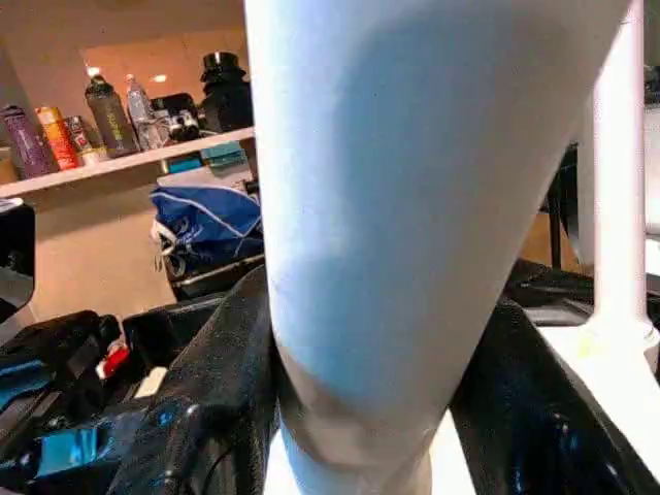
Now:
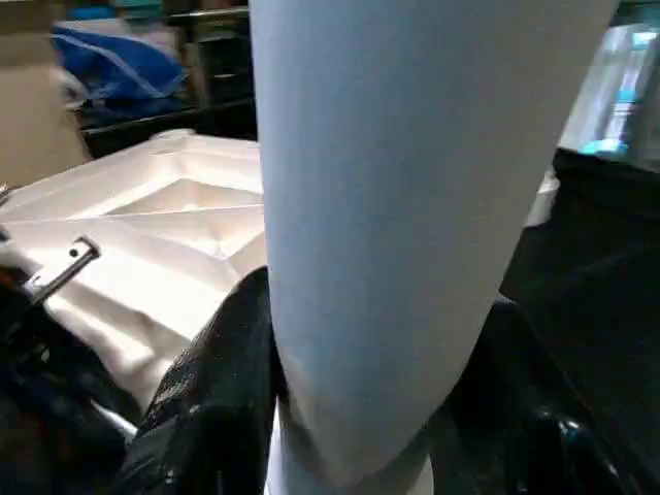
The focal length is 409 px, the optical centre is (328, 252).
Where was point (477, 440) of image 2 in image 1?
on the gripper
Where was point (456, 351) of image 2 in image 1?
on the gripper
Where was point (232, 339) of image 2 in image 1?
on the gripper
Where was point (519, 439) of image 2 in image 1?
on the gripper
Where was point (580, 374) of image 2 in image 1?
out of view
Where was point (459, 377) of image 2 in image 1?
on the gripper
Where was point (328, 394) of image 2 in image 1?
moved
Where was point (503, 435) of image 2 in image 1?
on the gripper
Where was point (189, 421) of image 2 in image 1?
on the gripper
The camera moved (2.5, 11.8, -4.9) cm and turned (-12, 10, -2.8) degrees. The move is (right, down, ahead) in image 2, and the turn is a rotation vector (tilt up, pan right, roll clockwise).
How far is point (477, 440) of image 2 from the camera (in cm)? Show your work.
Match in image 1: it moves with the camera, so can't triangulate
Depth ≈ 7.0 cm
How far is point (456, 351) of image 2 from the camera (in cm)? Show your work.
Match in image 1: it moves with the camera, so can't triangulate
Depth ≈ 6.6 cm
